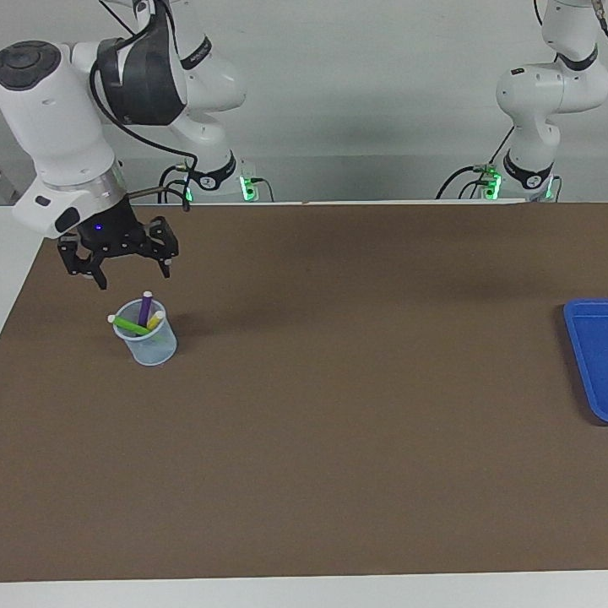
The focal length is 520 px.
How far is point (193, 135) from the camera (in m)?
1.184
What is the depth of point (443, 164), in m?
1.949
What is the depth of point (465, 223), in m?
1.217
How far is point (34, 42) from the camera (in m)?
0.531
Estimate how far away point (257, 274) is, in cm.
111.9
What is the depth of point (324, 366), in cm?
99.4
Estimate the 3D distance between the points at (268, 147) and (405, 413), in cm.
126.8
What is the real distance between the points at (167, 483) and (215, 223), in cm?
59.7
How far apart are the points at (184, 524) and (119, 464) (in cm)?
16.1
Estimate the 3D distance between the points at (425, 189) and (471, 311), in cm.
106.5
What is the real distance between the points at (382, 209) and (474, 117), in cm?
75.3
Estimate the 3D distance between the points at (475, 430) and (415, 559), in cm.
24.0
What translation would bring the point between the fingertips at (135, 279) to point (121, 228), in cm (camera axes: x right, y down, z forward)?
3.6, -6.0, -11.7
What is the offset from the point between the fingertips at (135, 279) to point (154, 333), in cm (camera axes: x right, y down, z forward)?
-3.3, 9.1, 14.3
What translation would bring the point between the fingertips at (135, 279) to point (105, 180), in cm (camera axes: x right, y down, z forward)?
4.5, -10.9, -17.4
